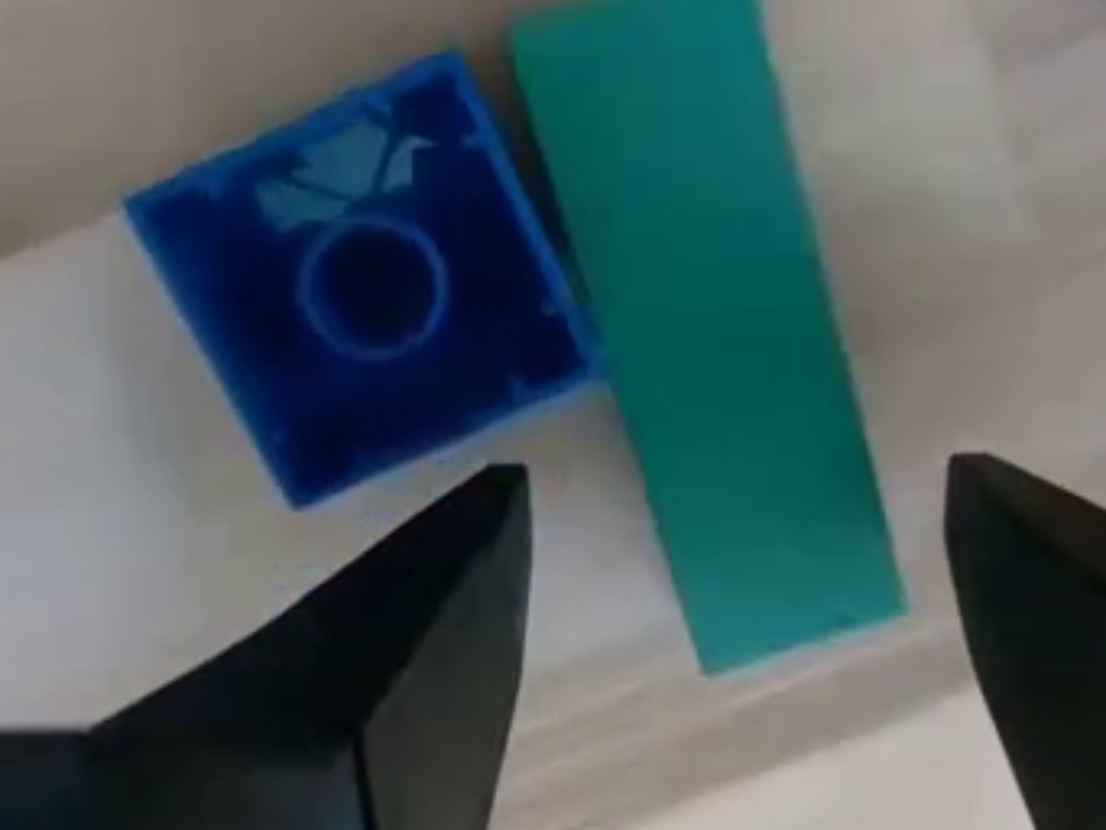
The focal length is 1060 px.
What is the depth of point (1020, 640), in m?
0.085
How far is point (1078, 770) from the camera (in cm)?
7.7
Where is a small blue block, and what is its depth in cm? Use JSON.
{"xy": [361, 303], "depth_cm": 10.2}
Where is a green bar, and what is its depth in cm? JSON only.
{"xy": [698, 319], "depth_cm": 10.1}
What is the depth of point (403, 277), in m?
0.102
